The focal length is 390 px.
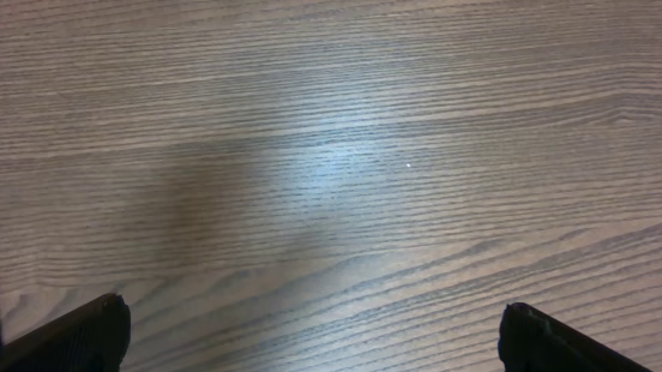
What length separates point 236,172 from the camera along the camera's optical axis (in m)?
0.272

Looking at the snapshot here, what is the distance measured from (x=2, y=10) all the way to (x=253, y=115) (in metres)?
0.180

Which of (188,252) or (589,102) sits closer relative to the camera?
(188,252)

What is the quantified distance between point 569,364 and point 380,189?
0.706ft

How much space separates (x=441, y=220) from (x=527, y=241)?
0.070m

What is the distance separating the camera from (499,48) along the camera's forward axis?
295mm

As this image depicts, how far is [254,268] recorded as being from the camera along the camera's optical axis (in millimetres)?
275

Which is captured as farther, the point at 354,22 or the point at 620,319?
the point at 620,319

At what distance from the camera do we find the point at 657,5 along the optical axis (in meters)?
0.311

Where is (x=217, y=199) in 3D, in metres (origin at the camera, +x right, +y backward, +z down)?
(-0.079, -0.271, 0.010)

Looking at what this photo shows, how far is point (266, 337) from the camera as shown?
277 mm

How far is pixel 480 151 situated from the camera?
295 millimetres

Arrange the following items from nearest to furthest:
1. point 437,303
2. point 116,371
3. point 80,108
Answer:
point 116,371, point 80,108, point 437,303

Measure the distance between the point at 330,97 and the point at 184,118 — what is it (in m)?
0.104

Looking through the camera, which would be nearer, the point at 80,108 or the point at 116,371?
the point at 116,371

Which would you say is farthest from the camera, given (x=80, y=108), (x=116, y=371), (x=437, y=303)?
(x=437, y=303)

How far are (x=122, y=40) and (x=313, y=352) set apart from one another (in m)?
0.256

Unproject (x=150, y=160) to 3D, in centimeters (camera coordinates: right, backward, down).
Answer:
(-12.5, -26.4, -1.8)

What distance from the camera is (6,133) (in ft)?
0.823

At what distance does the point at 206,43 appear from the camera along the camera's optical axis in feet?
0.875

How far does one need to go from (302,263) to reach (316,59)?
14.6cm

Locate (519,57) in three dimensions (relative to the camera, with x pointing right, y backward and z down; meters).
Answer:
(0.143, -0.297, -0.098)

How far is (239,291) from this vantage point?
27.4 centimetres
